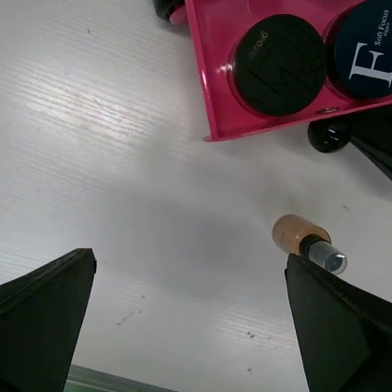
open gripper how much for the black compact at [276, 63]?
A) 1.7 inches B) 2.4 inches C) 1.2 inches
B
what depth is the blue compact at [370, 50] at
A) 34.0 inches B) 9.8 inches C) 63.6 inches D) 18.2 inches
B
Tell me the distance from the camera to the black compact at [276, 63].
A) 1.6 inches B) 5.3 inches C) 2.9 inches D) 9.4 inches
D
